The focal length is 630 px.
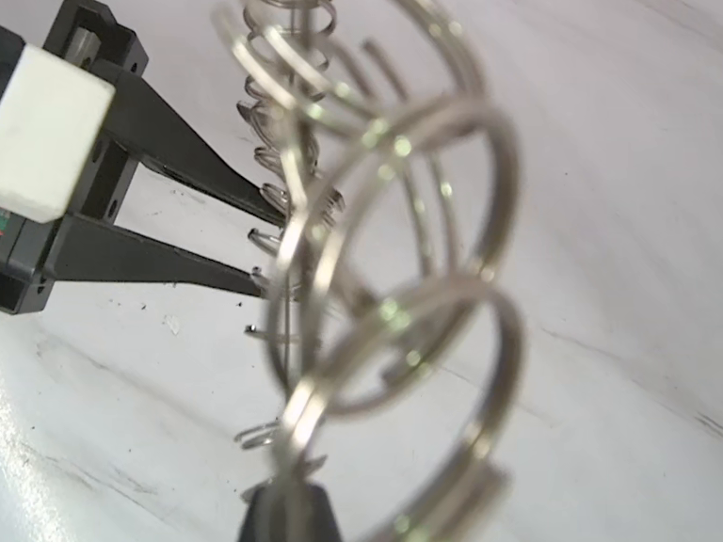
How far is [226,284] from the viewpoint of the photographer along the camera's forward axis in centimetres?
21.8

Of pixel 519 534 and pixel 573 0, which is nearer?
pixel 519 534

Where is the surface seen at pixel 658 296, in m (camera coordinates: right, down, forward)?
(0.193, 0.011, 0.457)

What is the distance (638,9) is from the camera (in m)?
0.49

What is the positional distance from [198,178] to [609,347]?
12.97 inches

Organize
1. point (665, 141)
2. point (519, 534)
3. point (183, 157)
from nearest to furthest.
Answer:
point (183, 157), point (519, 534), point (665, 141)

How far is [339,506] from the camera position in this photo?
412mm

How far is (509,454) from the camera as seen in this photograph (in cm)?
42.9

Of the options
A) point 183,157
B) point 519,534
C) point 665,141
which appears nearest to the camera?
point 183,157

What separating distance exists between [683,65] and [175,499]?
0.45 metres

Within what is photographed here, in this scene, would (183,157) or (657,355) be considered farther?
(657,355)

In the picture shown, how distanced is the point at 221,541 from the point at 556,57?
0.38 meters

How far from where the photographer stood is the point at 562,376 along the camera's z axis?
440 mm

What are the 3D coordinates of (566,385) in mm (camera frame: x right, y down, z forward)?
(127, 64, 440)

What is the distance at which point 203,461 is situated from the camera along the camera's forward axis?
405 mm

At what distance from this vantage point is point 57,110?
0.506ft

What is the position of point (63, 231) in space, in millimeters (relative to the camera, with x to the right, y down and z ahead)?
(-92, -11, 186)

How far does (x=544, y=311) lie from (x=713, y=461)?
12.6 cm

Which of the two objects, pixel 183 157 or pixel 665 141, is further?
pixel 665 141

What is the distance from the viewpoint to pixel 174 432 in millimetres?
404

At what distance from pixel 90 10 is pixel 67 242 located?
7.3cm

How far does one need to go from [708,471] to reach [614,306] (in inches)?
4.07

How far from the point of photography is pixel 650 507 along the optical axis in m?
0.44
